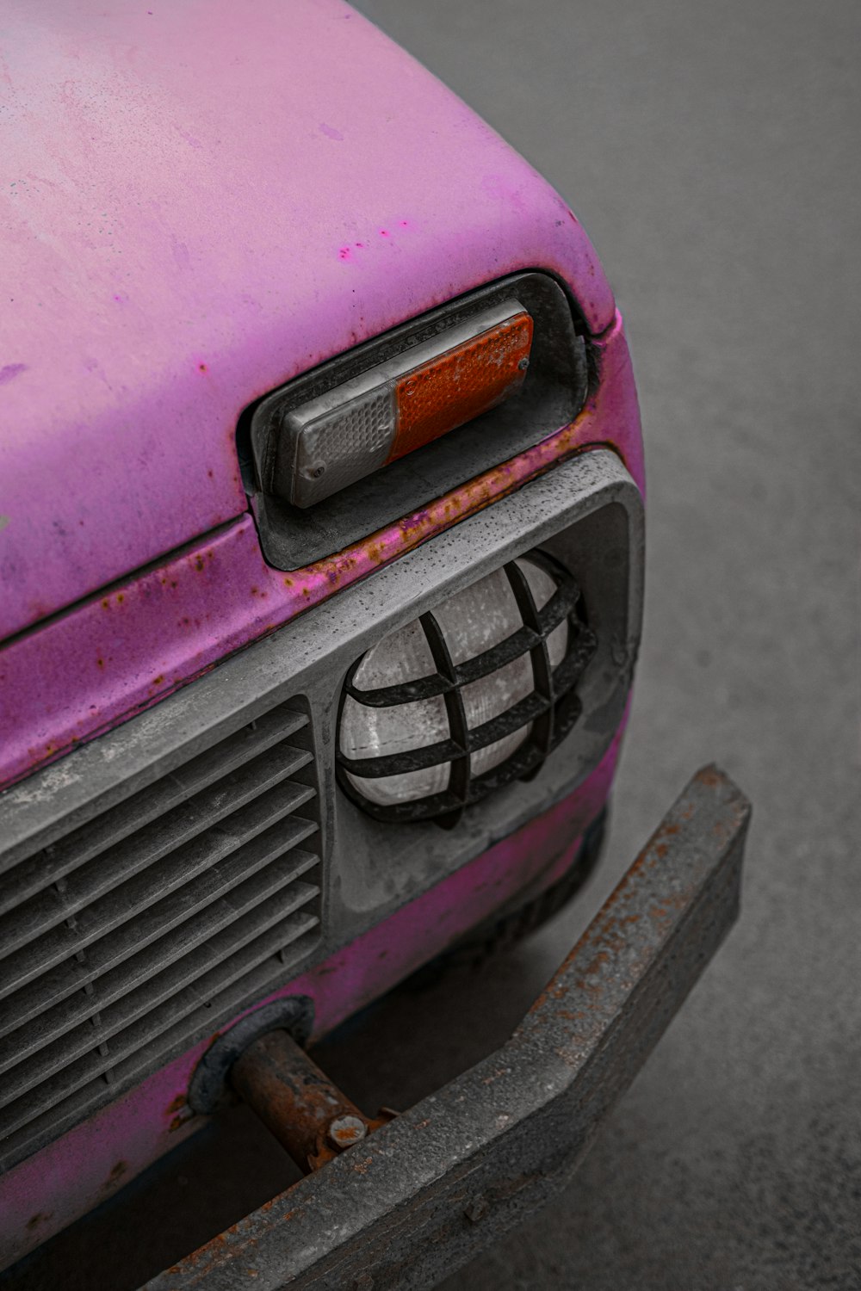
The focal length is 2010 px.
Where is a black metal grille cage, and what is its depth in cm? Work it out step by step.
Pixel: (467, 740)
Edges: (372, 815), (581, 606)
Span in pixels = sqrt((581 - 372)^2 + (815 - 606)^2) = 296 px
Physical span: about 16.9 cm
Depth = focal length * physical span / span in pixels = 2010 * 16.9 / 296 = 114.8 cm
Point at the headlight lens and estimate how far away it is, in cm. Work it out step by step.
Pixel: (465, 694)
Edges: (356, 799), (576, 588)
Span in pixels = sqrt((576 - 356)^2 + (799 - 588)^2) = 305 px
Physical span: about 17.1 cm
Depth = focal length * physical span / span in pixels = 2010 * 17.1 / 305 = 112.7 cm
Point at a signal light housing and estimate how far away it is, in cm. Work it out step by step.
Pixel: (403, 403)
Edges: (279, 475), (532, 325)
Span in pixels = sqrt((532 - 279)^2 + (475 - 325)^2) = 294 px
Physical span: about 15.1 cm
Depth = focal length * physical span / span in pixels = 2010 * 15.1 / 294 = 103.2 cm
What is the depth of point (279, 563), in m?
1.019
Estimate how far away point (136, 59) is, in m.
1.101
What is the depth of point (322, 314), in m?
1.007
